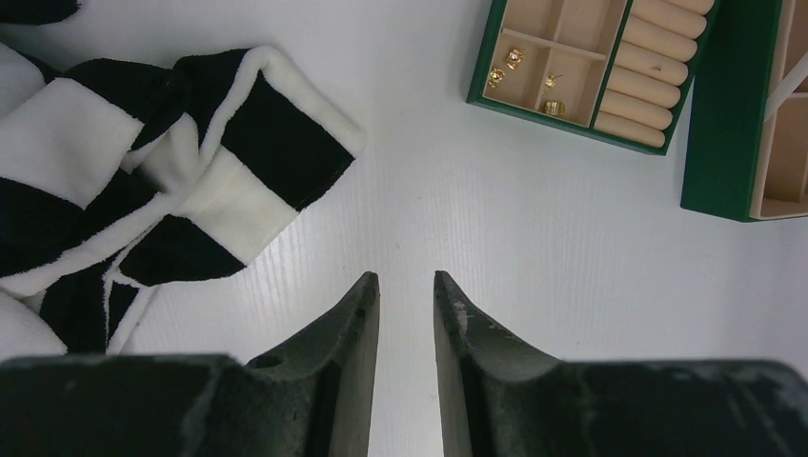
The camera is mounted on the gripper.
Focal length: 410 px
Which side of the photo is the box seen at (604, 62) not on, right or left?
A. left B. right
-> A
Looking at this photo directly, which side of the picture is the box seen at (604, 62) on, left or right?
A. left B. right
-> B
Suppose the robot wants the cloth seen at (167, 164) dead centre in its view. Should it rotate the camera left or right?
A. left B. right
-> A
